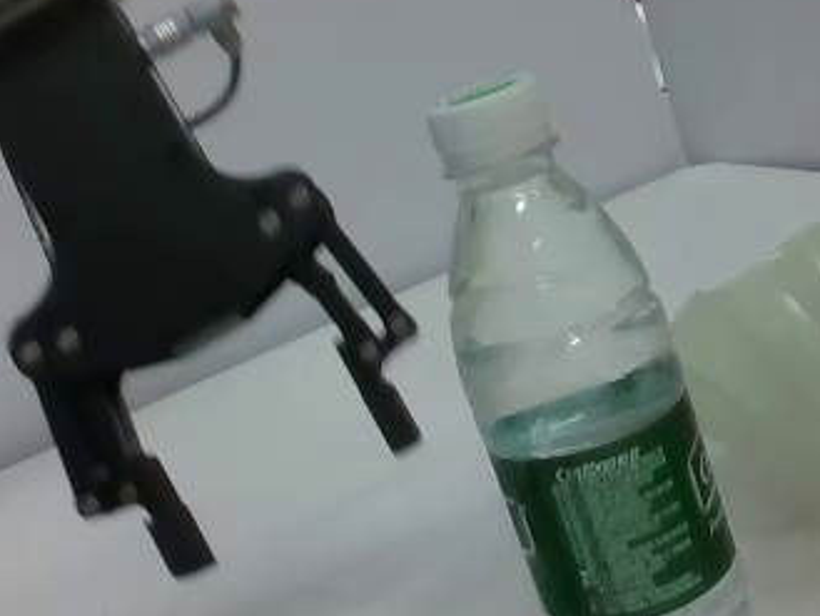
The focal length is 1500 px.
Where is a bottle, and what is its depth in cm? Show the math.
Position in the image: (572, 380)
Endpoints: (477, 423), (680, 362)
Size in pixels = sqrt((680 - 477)**2 + (423 - 362)**2) = 212 px
Actual size ~ 5.8 cm
Distance from the camera = focal length * actual size / size in pixels = 1500 * 5.8 / 212 = 41.0 cm
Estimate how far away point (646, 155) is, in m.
0.99
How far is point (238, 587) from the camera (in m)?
0.59
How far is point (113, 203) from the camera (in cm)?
36.5
